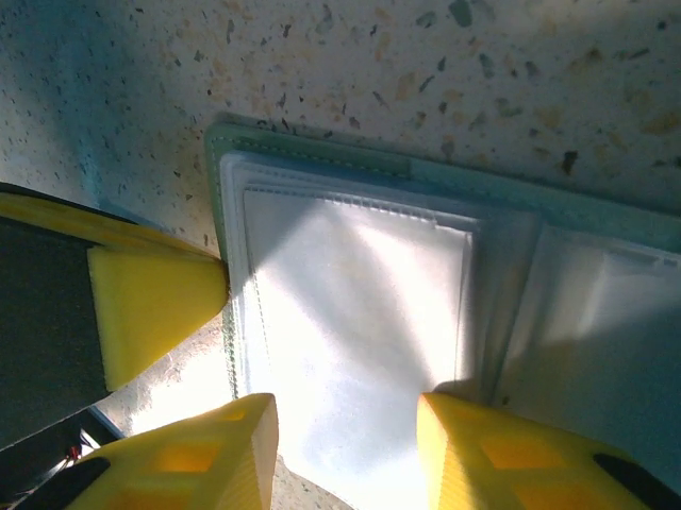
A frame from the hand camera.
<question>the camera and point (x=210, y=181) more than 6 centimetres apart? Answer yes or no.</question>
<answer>yes</answer>
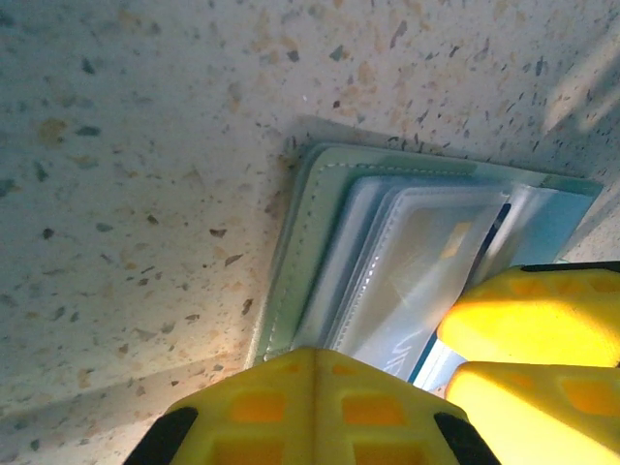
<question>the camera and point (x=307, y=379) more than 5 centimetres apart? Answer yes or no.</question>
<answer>yes</answer>
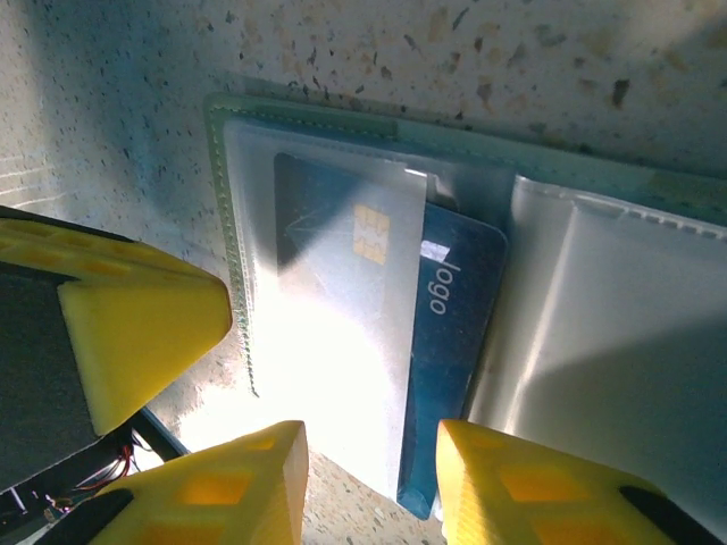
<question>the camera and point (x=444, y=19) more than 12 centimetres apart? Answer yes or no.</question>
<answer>no</answer>
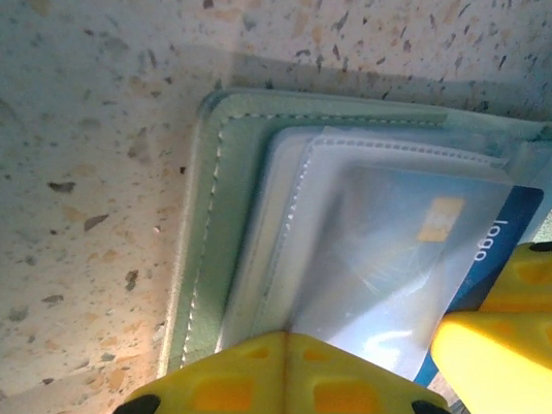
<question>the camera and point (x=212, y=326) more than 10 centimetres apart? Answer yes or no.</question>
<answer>no</answer>
